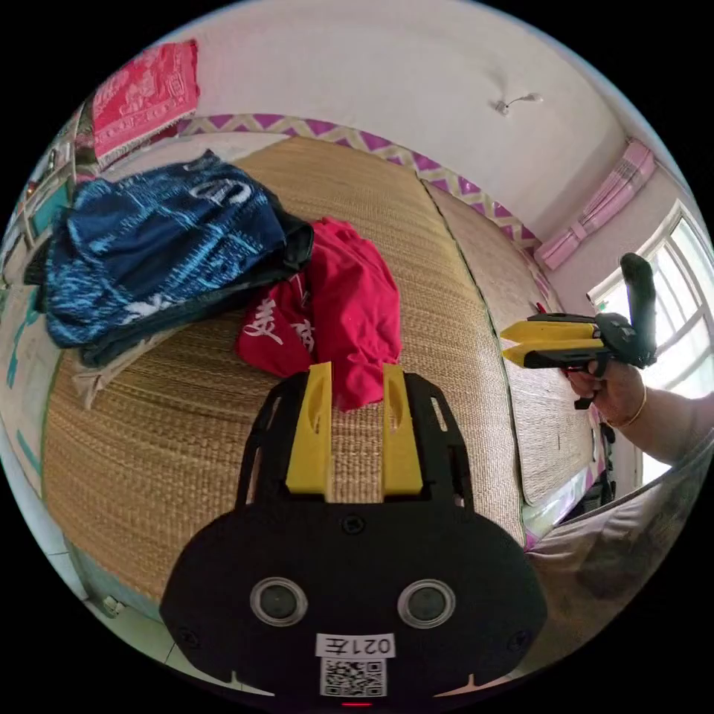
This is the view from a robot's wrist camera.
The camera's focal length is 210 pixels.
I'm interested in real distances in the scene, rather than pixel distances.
the point at 288,253 to the point at 218,290 straight line - 0.096 m.
depth at the point at 212,254 - 0.164 m.
3D dist the point at 253,256 to the point at 277,245 - 0.030 m.
camera-to-point at 277,245 distance - 0.202 m.
the point at 193,277 distance to camera - 0.164 m.
nearer to lens (the point at 283,267 / the point at 253,256) - The point at 253,256.
the point at 288,253 range from camera - 0.220 m.
the point at 218,290 camera depth - 0.209 m.
